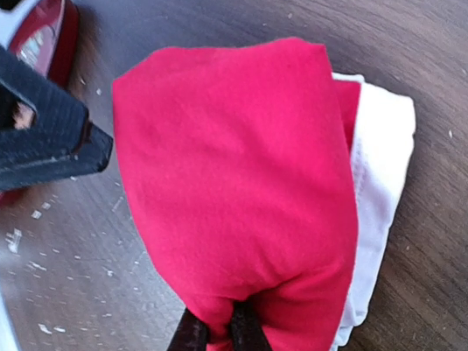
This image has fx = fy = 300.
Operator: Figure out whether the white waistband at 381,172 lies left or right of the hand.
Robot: Pretty sure it's right.
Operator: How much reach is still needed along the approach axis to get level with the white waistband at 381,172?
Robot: 1.1 cm forward.
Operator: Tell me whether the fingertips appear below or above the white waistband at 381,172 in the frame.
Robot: In the frame, the fingertips are below the white waistband at 381,172.
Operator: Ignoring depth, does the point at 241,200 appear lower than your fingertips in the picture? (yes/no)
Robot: No.
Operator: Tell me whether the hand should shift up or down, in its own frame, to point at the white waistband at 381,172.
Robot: You'd move up.
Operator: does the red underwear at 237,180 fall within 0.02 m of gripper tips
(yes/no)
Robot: No.
